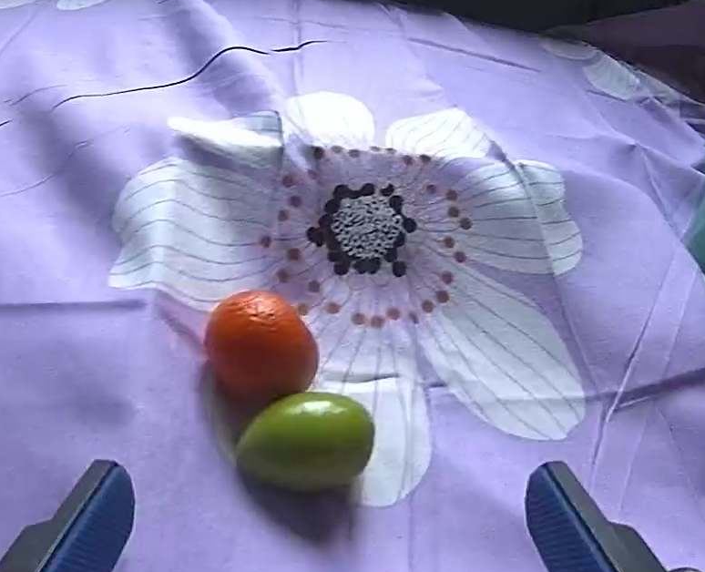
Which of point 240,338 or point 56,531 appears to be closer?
point 56,531

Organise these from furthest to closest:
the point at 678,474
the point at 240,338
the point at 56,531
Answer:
the point at 678,474 → the point at 240,338 → the point at 56,531

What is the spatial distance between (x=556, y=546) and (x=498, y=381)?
14.3 cm

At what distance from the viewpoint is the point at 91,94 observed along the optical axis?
1.007 ft

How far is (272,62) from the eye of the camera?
36.5cm

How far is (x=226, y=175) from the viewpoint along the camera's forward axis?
10.01 inches

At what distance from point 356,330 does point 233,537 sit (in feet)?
0.355

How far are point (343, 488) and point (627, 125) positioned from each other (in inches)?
16.13

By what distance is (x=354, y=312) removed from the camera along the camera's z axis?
241mm

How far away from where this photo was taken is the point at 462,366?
23.5 cm

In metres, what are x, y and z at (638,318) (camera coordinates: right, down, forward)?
(0.141, 0.014, 0.250)

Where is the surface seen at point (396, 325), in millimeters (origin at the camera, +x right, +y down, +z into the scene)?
(19, 17, 242)

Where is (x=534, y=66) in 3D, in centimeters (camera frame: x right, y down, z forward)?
(17.1, -20.8, 47.9)

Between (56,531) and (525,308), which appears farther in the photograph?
(525,308)

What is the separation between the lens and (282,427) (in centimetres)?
16.9

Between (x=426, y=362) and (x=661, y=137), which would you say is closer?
(x=426, y=362)

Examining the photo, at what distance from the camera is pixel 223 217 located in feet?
0.812

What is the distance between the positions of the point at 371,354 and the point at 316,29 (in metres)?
0.318

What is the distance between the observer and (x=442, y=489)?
0.629ft

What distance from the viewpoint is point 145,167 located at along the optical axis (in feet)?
0.785

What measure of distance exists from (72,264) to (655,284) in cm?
27.8

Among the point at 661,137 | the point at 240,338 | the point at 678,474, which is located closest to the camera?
the point at 240,338

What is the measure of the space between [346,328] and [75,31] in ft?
1.116
